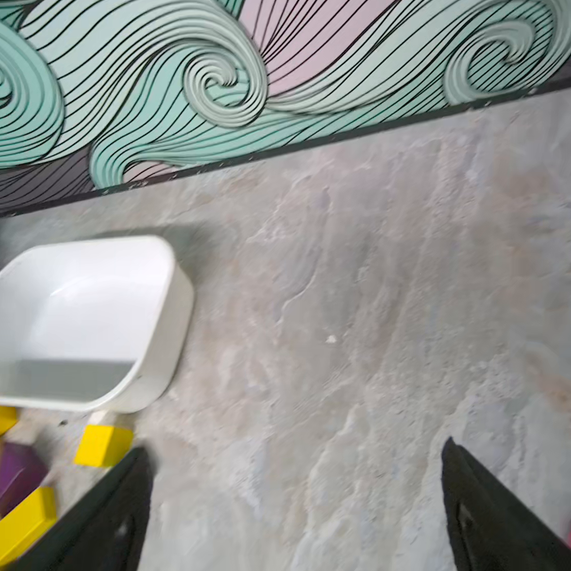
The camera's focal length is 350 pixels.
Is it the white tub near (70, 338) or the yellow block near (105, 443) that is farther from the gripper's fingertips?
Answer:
white tub
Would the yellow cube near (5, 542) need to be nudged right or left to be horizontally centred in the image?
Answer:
right
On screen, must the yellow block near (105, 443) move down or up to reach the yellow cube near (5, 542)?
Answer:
down
